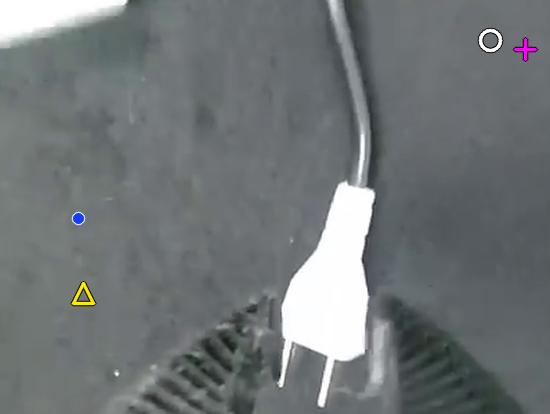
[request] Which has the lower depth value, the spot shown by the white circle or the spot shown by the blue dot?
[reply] the spot shown by the white circle
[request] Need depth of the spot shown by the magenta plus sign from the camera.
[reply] 5.2in
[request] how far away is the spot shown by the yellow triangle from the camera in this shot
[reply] 6.5in
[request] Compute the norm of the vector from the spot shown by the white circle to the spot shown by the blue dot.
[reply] 4.2in
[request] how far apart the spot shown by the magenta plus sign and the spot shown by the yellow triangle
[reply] 4.9in
